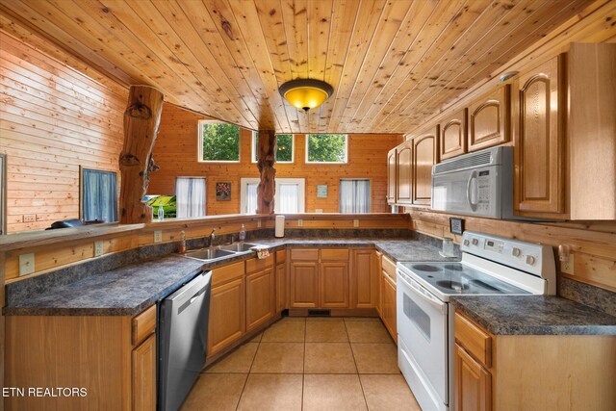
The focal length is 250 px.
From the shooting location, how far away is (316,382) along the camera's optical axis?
6.38 feet

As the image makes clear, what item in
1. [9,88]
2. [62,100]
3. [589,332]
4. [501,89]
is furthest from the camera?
[62,100]

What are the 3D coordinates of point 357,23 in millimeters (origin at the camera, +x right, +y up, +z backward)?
(267, 980, -1353)

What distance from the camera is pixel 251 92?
2.24m

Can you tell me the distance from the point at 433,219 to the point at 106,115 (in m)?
5.99

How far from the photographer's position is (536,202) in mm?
1204

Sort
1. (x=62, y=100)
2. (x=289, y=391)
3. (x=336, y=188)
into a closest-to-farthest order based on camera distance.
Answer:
(x=289, y=391) → (x=62, y=100) → (x=336, y=188)

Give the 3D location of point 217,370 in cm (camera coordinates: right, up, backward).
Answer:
(-75, -136, -207)

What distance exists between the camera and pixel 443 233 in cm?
259

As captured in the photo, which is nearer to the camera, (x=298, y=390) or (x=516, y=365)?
(x=516, y=365)

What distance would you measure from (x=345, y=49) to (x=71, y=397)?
2.38m

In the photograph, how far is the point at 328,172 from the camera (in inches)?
259

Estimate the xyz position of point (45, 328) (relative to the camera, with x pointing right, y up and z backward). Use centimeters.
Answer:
(-126, -59, -121)

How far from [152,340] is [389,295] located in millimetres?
1954

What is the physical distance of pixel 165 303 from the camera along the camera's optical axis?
1429 mm

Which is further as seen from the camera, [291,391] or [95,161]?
[95,161]

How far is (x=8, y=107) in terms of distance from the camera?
3.16 m

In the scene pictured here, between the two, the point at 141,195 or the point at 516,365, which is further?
the point at 141,195

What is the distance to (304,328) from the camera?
8.98 feet

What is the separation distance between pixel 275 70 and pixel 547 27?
163 cm

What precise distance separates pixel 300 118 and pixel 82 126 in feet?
13.1

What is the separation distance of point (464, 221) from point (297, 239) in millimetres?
1833

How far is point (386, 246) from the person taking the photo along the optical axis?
8.93 ft
